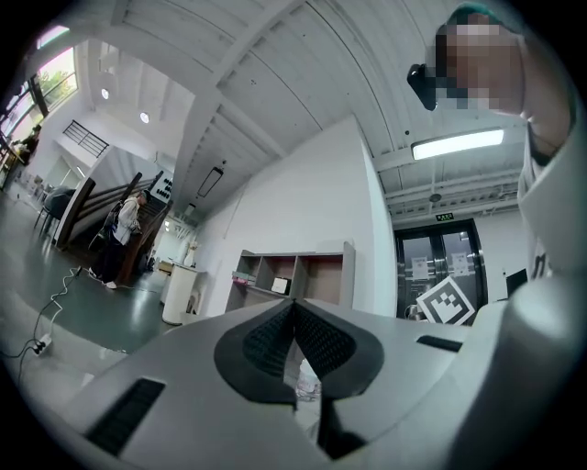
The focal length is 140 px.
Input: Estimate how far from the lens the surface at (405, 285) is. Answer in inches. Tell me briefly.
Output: The z-distance from the camera to the surface at (405, 285) is 90 inches.
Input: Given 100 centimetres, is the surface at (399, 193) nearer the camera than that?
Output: no
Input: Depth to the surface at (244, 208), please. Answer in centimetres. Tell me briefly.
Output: In this image, the depth of the surface at (244, 208) is roughly 194 centimetres.
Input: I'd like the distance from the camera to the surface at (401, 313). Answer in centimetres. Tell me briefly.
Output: The surface at (401, 313) is at a depth of 209 centimetres.
